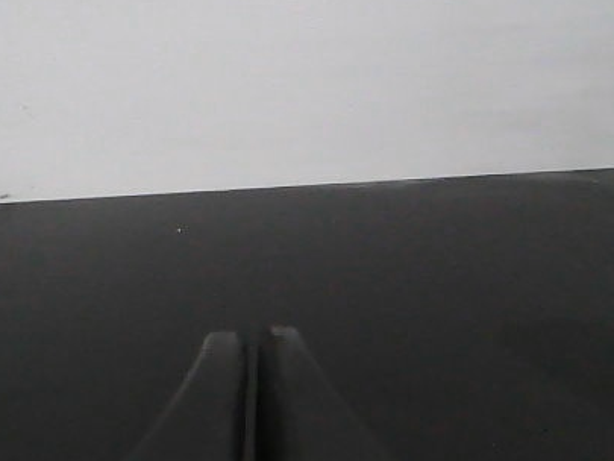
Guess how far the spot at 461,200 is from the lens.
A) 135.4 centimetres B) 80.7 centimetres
B
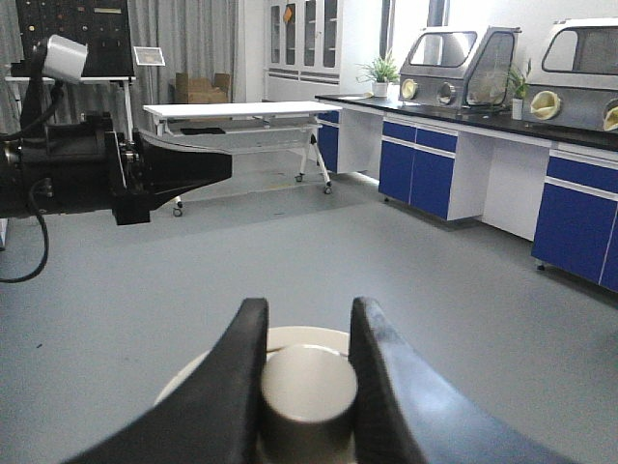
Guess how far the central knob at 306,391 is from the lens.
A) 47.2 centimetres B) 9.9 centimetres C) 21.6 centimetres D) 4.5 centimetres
B
